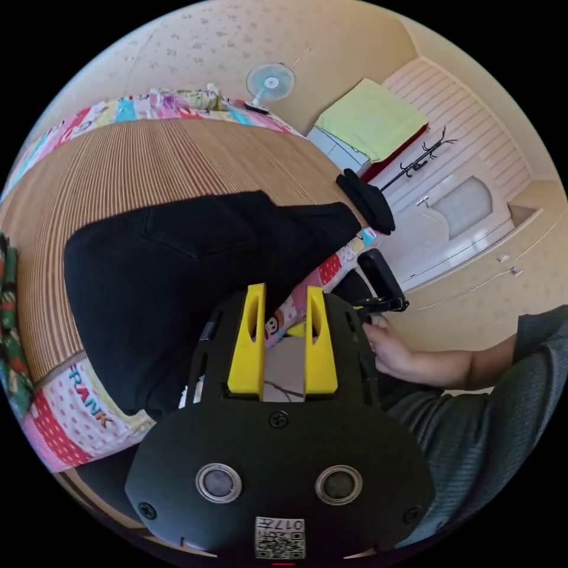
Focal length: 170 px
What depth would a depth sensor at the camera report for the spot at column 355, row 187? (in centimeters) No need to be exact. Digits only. 75
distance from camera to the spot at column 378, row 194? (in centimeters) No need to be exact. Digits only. 86
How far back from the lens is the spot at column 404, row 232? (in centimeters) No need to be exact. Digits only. 195
